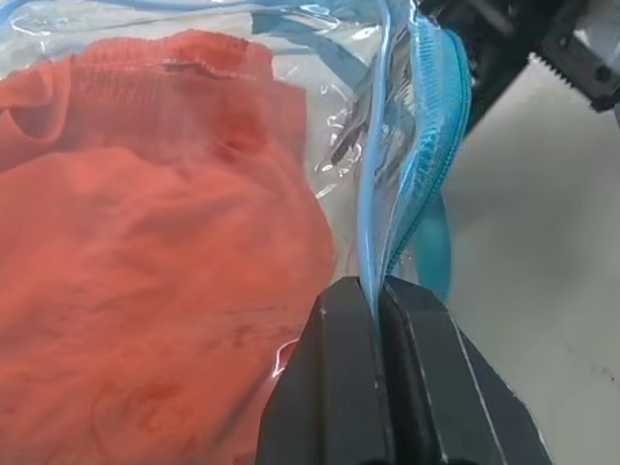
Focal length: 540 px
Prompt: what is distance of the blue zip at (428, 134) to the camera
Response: Roughly 101 millimeters

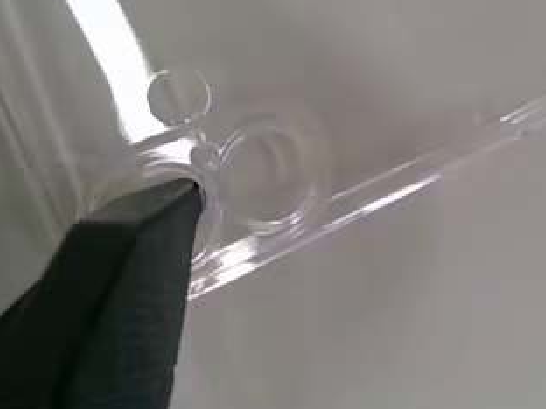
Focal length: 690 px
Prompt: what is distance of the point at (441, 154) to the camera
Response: Roughly 135 millimeters

